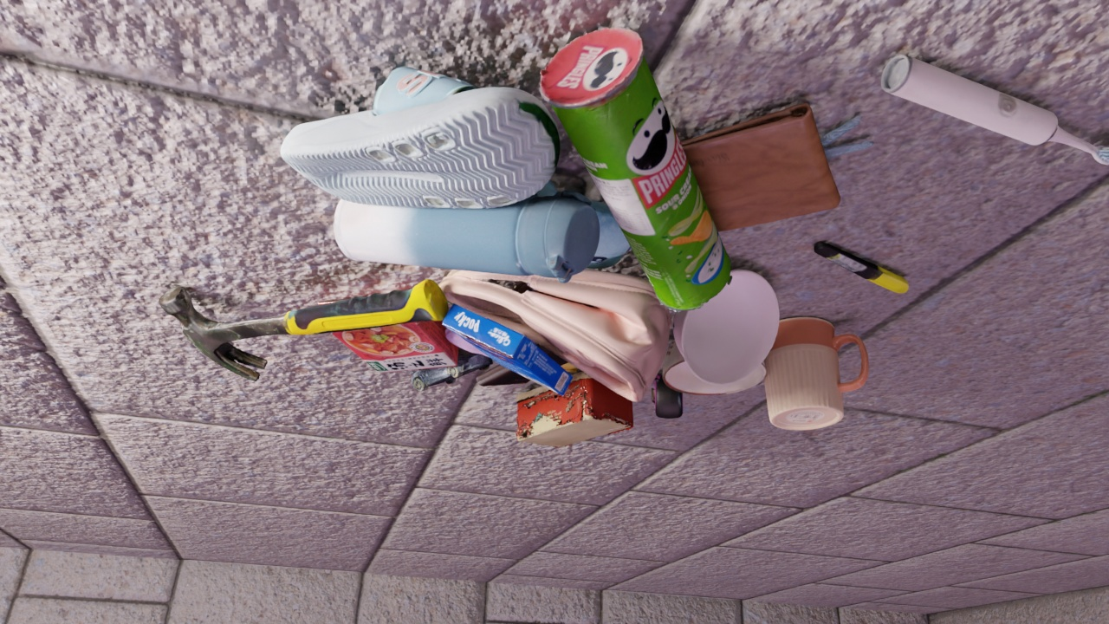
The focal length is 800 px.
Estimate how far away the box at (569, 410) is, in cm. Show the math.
Edge pixels: (516, 434), (631, 402)
Actual size across the view ≈ 15.8 cm
Size in the image = √((631 - 516)² + (434 - 402)²) = 119 px
Distance = focal length · actual size / size in the image = 800 · 15.8 / 119 = 106.2 cm
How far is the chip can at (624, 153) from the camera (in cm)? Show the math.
Edge pixels: (581, 35), (691, 310)
Actual size across the view ≈ 21.9 cm
Size in the image = √((691 - 581)² + (310 - 35)²) = 296 px
Distance = focal length · actual size / size in the image = 800 · 21.9 / 296 = 59.2 cm
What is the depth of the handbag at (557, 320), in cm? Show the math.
Edge pixels: (449, 273), (652, 383)
Actual size across the view ≈ 22.9 cm
Size in the image = √((652 - 449)² + (383 - 273)²) = 231 px
Distance = focal length · actual size / size in the image = 800 · 22.9 / 231 = 79.3 cm
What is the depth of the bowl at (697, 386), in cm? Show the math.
Edge pixels: (666, 356), (762, 382)
Actual size across the view ≈ 11.2 cm
Size in the image = √((762 - 666)² + (382 - 356)²) = 99 px
Distance = focal length · actual size / size in the image = 800 · 11.2 / 99 = 90.5 cm
